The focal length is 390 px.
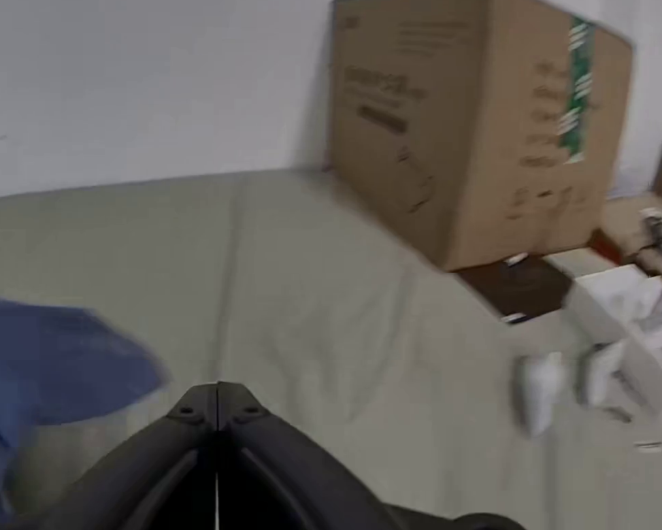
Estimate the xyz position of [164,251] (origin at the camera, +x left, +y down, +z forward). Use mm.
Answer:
(296, -22, 648)

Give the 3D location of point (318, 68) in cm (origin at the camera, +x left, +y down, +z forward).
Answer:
(1.2, -54.8, 100.5)

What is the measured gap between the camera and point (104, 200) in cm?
81.3

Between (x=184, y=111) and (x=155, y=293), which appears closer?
(x=155, y=293)

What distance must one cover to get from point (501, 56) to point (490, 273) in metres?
0.381

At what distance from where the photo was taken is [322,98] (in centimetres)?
105.8

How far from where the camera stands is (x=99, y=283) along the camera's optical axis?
0.542 metres

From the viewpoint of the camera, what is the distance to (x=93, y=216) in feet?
2.415

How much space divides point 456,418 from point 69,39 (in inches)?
43.26

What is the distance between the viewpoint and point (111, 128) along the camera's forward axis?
848 mm

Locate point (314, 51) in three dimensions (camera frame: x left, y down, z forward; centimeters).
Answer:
(1.7, -58.8, 97.5)

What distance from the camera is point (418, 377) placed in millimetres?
479

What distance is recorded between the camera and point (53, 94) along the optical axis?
0.734m

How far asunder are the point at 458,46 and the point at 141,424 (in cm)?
69.7

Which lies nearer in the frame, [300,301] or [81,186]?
[300,301]

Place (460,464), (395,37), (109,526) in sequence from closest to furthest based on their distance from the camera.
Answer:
1. (109,526)
2. (460,464)
3. (395,37)

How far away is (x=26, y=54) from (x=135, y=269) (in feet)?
2.230

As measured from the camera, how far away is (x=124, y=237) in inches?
26.60

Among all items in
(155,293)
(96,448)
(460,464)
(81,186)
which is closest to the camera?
(96,448)

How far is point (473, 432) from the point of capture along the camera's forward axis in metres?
0.415

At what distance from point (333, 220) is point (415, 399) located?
470 millimetres

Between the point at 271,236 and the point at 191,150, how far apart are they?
43.0cm

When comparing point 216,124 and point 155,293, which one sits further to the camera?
point 216,124
